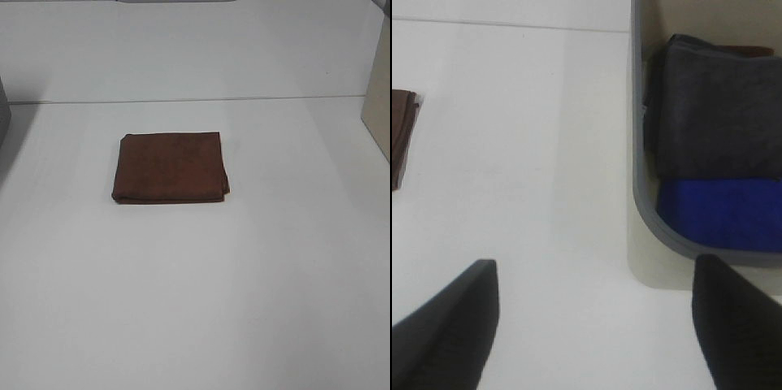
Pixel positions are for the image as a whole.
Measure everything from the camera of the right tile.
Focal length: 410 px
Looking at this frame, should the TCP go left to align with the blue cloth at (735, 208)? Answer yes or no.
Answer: No
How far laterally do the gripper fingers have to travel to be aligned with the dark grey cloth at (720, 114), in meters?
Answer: Right 0.158 m
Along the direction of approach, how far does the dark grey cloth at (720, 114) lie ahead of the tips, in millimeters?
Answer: Around 375 mm
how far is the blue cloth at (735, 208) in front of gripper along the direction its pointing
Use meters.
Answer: Around 0.304 m
